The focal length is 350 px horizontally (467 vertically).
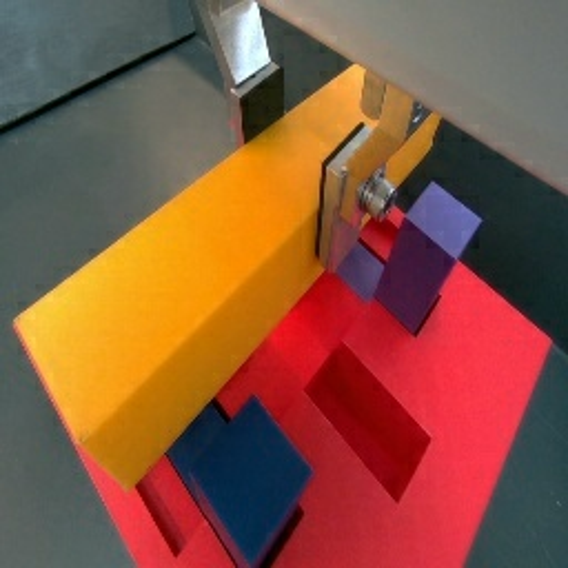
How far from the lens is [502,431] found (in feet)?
0.61

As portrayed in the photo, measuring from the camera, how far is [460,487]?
0.17 meters

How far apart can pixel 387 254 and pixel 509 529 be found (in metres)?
0.15

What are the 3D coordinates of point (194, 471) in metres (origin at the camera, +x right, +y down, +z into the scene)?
(-0.029, 0.049, 0.119)

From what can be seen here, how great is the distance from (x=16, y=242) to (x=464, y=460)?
13.46 inches

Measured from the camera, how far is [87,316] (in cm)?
9.8

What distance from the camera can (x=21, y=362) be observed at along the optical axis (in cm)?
23.8

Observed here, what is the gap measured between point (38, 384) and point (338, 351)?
201 millimetres

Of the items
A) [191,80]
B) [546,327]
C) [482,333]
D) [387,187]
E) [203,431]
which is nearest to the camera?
[387,187]

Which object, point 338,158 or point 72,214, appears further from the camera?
point 72,214

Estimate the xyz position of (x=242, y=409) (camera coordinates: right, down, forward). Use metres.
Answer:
(-0.013, 0.035, 0.129)

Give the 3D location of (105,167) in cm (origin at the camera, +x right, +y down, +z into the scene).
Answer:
(-16.5, -8.4, 32.9)

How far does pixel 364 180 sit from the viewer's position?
4.08 inches

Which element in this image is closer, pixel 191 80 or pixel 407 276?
pixel 407 276

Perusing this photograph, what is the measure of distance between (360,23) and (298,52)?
0.35 m

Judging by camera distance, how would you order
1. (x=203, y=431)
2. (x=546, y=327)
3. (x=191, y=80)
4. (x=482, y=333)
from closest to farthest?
1. (x=203, y=431)
2. (x=482, y=333)
3. (x=546, y=327)
4. (x=191, y=80)

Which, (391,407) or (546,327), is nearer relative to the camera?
(391,407)

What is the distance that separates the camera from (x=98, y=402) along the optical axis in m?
0.09

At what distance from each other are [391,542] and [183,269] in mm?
134

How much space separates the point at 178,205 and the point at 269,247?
3.4cm

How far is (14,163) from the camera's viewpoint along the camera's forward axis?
0.32 meters

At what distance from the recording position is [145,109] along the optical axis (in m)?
0.37

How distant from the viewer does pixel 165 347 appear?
0.307 feet
